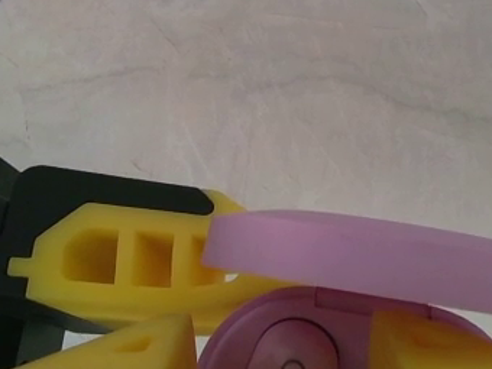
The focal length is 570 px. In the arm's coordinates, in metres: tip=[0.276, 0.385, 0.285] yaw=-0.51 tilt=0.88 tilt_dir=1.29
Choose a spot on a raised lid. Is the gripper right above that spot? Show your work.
Raised lid: pixel (408, 272)
Going straight down, the gripper lands at: (285, 342)
Error right in the picture ≈ 0.023 m
Error up in the picture ≈ 0.007 m
Picture right, in the arm's axes = (cos(yaw), sin(yaw)) = (cos(-0.51), sin(-0.51)) = (0.873, -0.488)
Picture up, in the arm's axes = (-sin(yaw), cos(yaw)) = (0.488, 0.873)
Move = error right × picture right + error up × picture up = 0.023 × (0.873, -0.488) + 0.007 × (0.488, 0.873) = (0.023, -0.005) m
Target = tip + move = (0.276, 0.385) + (0.023, -0.005) = (0.299, 0.380) m
Distance to move = √(0.023² + (-0.005)²) = 0.024 m
Lined up (within 0.02 m)? 0.024 ≥ 0.02, so no
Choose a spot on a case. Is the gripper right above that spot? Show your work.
Case: pixel (227, 359)
Going straight down, the gripper lands at: (285, 342)
Error right in the picture ≈ -0.011 m
Error up in the picture ≈ -0.003 m
Picture right, in the arm's axes = (cos(yaw), sin(yaw)) = (cos(-0.51), sin(-0.51)) = (0.873, -0.488)
Picture up, in the arm's axes = (-sin(yaw), cos(yaw)) = (0.488, 0.873)
Move = error right × picture right + error up × picture up = -0.011 × (0.873, -0.488) + (-0.003) × (0.488, 0.873) = (-0.011, 0.003) m
Target = tip + move = (0.276, 0.385) + (-0.011, 0.003) = (0.265, 0.388) m
Distance to move = √((-0.011)² + 0.003²) = 0.011 m
Lined up (within 0.02 m)? 0.011 < 0.02, so yes
